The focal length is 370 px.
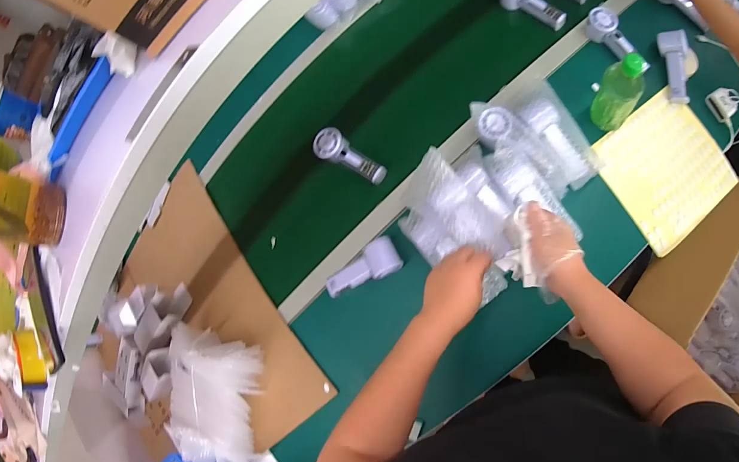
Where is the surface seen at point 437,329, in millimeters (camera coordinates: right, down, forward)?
(65, 96, 351)

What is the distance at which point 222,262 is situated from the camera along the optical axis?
2.746ft

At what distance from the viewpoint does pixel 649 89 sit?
1.682ft

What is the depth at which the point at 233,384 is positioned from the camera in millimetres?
688

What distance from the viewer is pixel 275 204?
2.594 feet

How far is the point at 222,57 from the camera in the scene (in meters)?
0.268

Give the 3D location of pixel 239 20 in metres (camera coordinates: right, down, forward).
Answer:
(-0.109, -0.165, 0.247)

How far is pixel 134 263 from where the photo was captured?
963 millimetres

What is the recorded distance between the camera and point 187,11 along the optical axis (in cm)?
25.3

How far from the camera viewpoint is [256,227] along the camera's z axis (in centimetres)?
80.9

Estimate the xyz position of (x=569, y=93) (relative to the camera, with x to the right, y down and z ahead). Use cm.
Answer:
(37.6, -27.0, 60.1)

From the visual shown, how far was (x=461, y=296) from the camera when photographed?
0.334 meters
